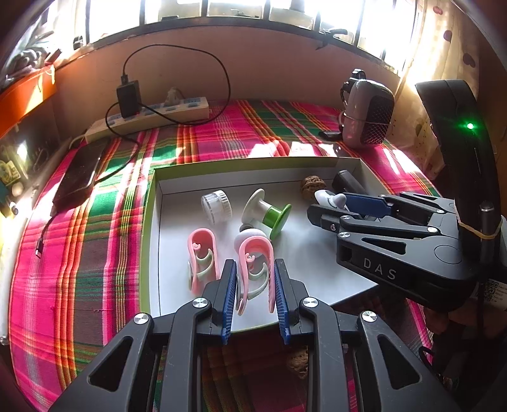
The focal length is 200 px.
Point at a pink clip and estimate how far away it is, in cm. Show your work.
Location: (201, 239)
Opposite edges: (188, 261), (217, 261)
Size in the image = 217 − 188 = 29 px
Actual size ≈ 2.1 cm
Depth = focal length × actual size / size in the image = 200 × 2.1 / 29 = 14.5 cm
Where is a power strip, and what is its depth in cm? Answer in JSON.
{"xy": [190, 109], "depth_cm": 29.9}
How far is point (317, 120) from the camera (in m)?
0.38
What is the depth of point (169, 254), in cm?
14.9
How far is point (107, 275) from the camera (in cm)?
12.9
